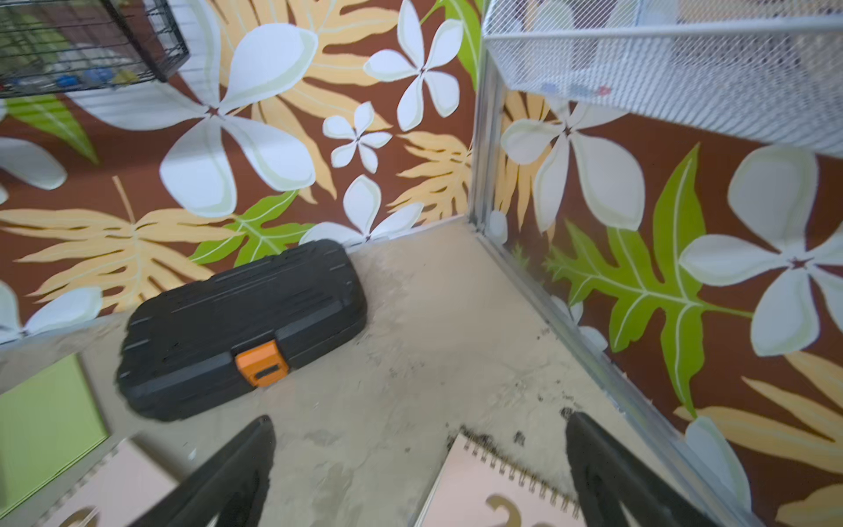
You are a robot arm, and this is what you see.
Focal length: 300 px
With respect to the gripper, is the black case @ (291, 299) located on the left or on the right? left
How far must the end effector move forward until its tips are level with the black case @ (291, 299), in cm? 22.1 centimetres
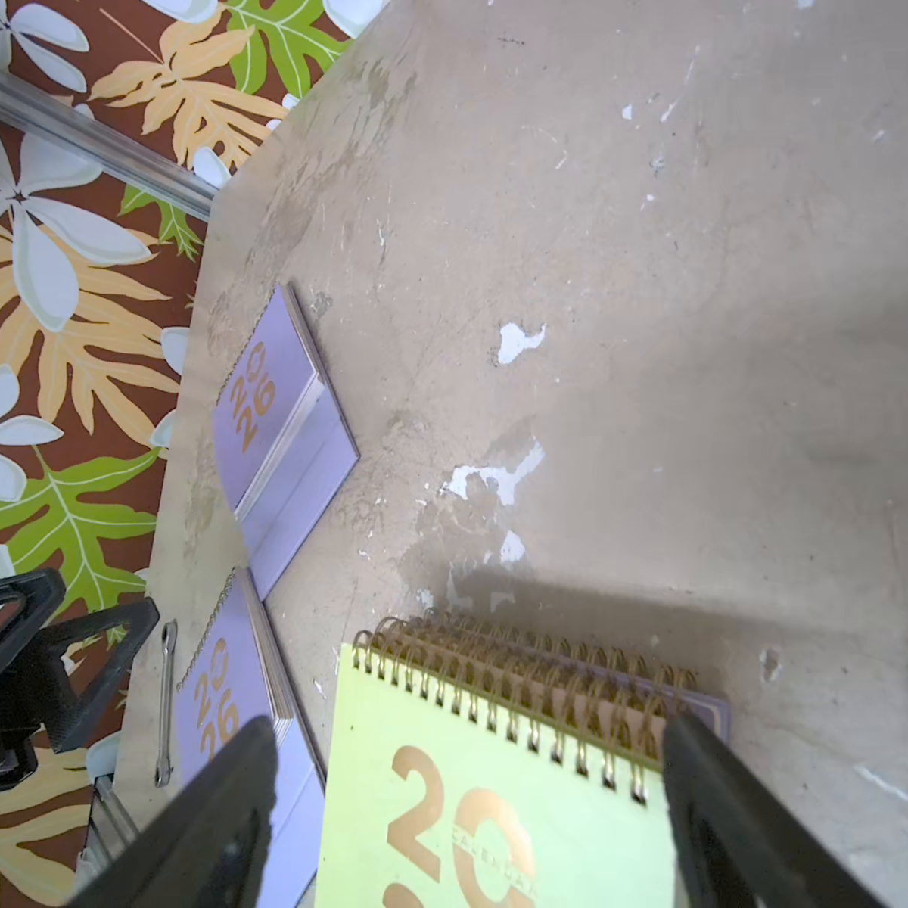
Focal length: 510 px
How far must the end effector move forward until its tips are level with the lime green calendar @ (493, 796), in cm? 3.5 centimetres
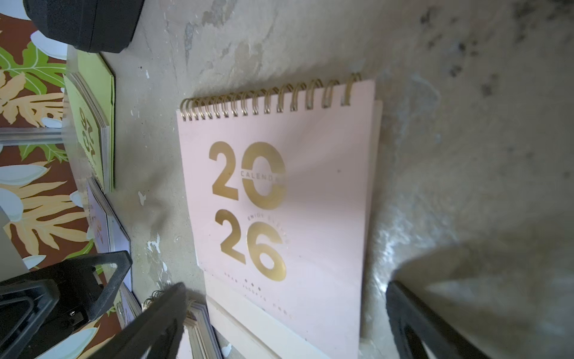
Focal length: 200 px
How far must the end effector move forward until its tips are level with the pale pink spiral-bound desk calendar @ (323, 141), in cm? 3.0 centimetres
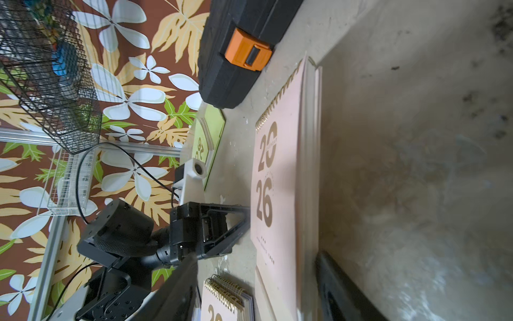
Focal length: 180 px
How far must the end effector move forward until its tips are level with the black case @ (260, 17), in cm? 17.1 centimetres
